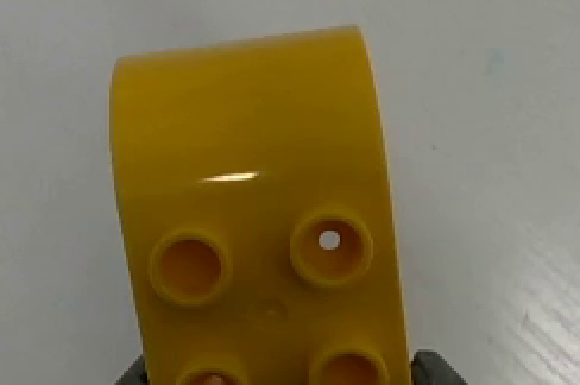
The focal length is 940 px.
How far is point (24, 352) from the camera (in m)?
0.27
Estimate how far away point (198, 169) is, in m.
0.11
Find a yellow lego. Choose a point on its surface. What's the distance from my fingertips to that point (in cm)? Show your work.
Where the fingertips would meet: at (293, 372), depth ≈ 14.9 cm
Yellow lego: at (243, 146), depth ≈ 11.1 cm
Ahead = object depth - fingertip depth = 11.1 - 14.9 = -3.8 cm
Right of the fingertips ≈ -0.5 cm
Down from the fingertips ≈ -3.3 cm
Straight-line distance = sqrt(ahead^2 + right^2 + down^2) = sqrt((-3.8)^2 + (-0.5)^2 + (-3.3)^2) = 5.1 cm
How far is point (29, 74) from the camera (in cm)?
27.4
